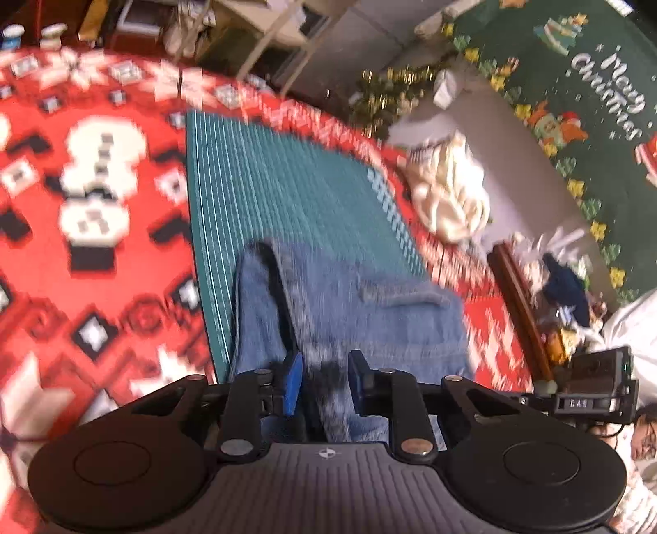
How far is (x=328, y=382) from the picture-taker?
177 mm

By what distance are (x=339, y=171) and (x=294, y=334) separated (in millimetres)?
254

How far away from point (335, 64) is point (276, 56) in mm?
326

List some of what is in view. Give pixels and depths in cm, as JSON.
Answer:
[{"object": "smooth gridded mat", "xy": [263, 164], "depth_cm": 27.7}]

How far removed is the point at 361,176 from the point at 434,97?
1.23 m

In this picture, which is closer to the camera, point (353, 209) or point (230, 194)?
point (230, 194)

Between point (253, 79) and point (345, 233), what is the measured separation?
1.46 m

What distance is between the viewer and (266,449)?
0.06m

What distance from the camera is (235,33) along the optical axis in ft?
3.12

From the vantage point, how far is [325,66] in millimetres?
1353

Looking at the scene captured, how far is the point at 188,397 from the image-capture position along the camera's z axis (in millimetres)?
78

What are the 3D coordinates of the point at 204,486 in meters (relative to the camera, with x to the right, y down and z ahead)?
(-0.024, 0.039, 0.047)

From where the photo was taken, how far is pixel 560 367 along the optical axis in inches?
30.37

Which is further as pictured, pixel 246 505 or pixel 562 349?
pixel 562 349

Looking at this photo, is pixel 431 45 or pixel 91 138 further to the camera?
pixel 431 45

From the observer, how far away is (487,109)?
1.12m

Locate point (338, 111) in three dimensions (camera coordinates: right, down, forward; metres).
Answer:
(0.063, -1.002, 1.547)

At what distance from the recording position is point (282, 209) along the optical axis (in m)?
0.27
